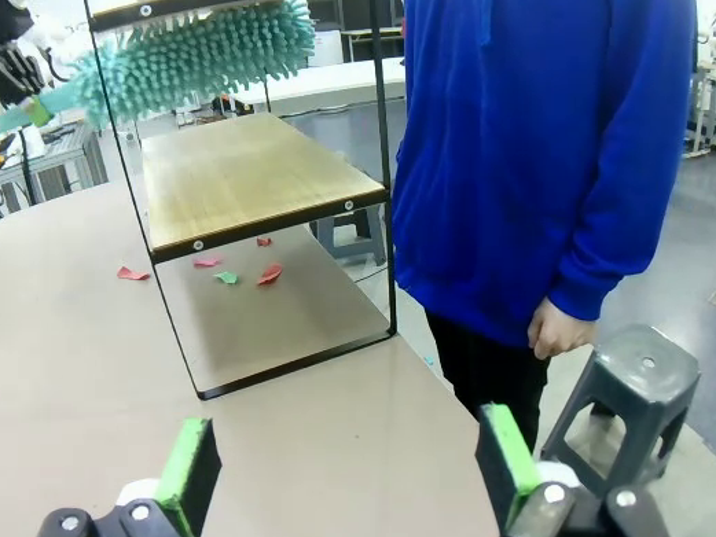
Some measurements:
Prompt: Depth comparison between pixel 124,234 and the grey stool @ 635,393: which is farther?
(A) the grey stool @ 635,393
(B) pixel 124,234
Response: A

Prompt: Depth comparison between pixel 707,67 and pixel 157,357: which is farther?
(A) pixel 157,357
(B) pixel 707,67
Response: B

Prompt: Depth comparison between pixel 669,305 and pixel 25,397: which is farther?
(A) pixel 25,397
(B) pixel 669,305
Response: B

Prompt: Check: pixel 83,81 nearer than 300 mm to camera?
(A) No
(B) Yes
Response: A

